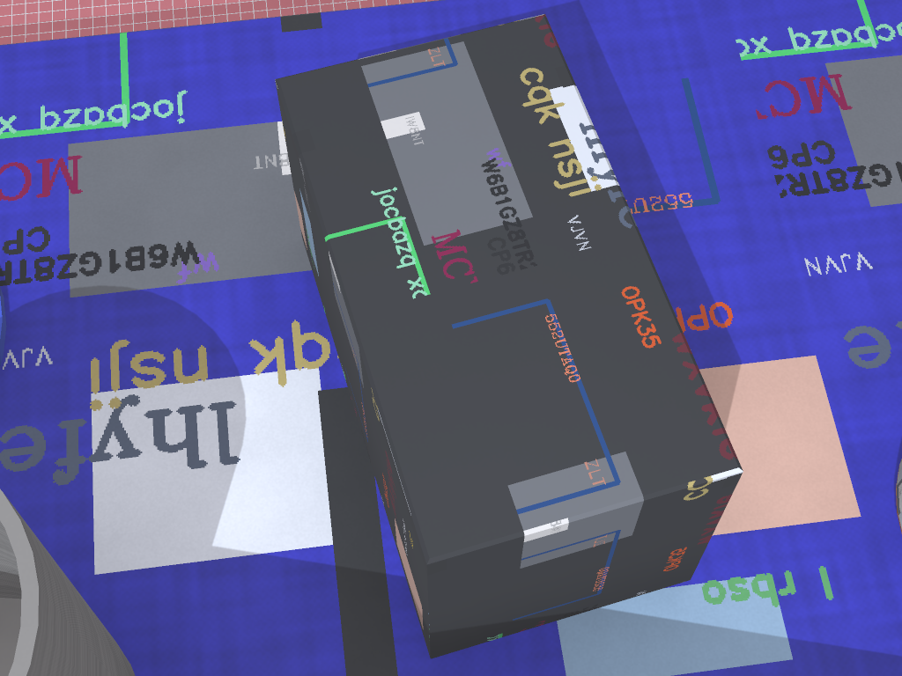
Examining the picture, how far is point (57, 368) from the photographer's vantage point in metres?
0.381

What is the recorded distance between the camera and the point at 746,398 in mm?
377

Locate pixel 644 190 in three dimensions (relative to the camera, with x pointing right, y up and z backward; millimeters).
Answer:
(55, 42, -407)

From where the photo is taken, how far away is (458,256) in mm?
312

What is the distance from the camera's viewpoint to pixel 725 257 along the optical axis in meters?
0.397

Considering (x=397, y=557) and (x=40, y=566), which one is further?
(x=397, y=557)

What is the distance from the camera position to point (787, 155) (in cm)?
41.3

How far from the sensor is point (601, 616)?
35.0 centimetres

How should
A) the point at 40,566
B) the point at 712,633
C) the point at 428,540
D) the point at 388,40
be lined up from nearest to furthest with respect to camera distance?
the point at 40,566 → the point at 428,540 → the point at 712,633 → the point at 388,40

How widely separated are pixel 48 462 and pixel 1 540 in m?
0.070

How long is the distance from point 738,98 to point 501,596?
0.183 m

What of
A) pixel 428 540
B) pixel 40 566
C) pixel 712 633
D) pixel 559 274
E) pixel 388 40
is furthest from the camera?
pixel 388 40

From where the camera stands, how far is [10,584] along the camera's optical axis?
33.7 cm

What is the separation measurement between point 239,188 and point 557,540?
16.4 centimetres

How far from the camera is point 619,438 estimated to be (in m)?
0.293

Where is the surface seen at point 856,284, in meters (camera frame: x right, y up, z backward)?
(0.112, 0.015, -0.393)

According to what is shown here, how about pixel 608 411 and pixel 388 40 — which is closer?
pixel 608 411

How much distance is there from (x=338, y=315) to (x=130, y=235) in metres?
0.092

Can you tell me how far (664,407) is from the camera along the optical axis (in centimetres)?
29.6

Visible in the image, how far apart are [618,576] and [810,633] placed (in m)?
0.055

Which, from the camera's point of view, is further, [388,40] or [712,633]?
[388,40]

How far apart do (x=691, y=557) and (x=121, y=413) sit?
152 mm

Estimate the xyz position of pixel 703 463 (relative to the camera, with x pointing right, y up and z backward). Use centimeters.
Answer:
(5.1, -2.6, -29.0)
